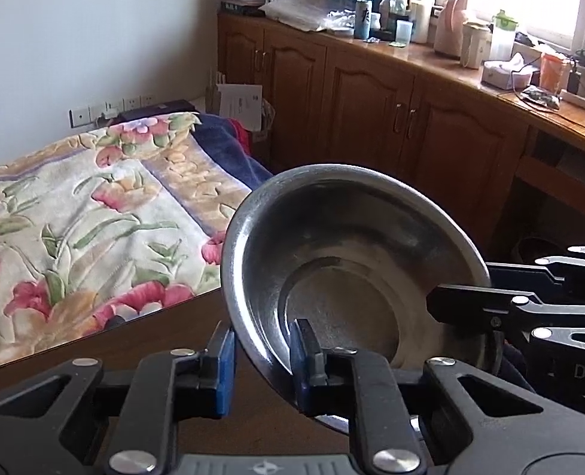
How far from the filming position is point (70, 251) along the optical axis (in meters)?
0.786

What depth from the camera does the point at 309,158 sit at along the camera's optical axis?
1.724 meters

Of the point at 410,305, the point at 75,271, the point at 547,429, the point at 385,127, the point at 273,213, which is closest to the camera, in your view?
the point at 547,429

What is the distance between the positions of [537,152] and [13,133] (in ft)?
6.223

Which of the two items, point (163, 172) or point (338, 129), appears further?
point (338, 129)

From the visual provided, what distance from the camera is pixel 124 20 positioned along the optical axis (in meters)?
1.637

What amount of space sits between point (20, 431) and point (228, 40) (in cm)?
205.9

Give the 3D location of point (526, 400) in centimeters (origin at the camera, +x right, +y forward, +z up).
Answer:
(4.8, 7.8, -3.3)

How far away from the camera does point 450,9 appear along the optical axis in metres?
1.215

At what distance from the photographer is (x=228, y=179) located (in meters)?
1.037

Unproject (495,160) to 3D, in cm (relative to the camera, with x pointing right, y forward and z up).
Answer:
(54.0, 109.0, 20.1)

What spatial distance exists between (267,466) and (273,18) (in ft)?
5.955

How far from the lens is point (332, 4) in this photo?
1549 millimetres

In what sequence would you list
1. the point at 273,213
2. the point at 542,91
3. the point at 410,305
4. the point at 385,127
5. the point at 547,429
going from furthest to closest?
the point at 385,127, the point at 542,91, the point at 410,305, the point at 273,213, the point at 547,429

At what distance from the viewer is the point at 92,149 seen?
1090 millimetres

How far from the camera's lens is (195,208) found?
93.9 cm

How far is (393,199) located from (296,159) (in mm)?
1587

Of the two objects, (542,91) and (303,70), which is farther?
(303,70)

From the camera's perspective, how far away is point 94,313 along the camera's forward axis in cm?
66.3

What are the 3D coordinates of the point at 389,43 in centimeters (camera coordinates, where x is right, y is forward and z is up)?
(33.0, 138.5, 64.8)

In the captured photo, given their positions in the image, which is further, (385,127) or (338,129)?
(338,129)

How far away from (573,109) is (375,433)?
130.4 centimetres

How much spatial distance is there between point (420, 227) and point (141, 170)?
0.941 metres
